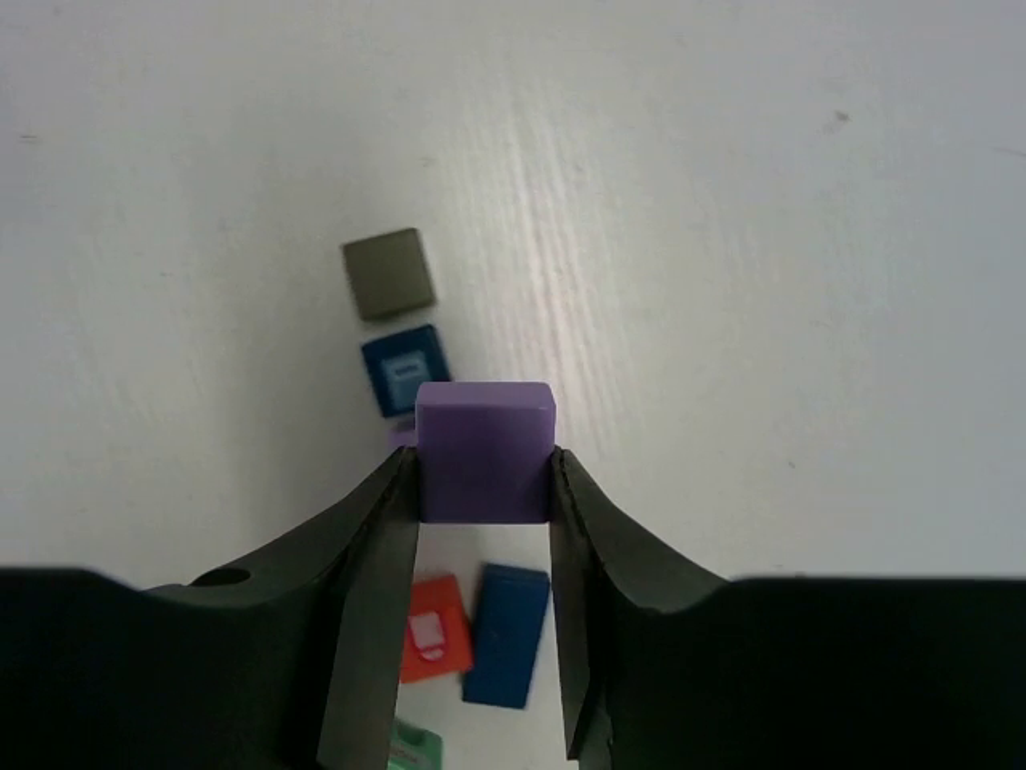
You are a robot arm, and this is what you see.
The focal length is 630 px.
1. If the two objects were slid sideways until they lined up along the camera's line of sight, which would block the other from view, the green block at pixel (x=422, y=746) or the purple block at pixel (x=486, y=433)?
The purple block.
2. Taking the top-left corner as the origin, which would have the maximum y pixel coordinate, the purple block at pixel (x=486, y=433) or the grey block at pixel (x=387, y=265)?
The purple block.
